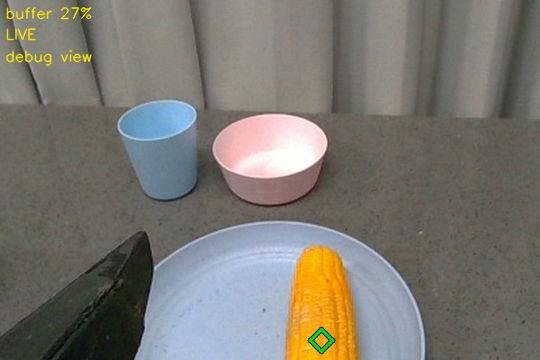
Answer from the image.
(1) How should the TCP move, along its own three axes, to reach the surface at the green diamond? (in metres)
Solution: left 0.007, down 0.230, forward 0.159
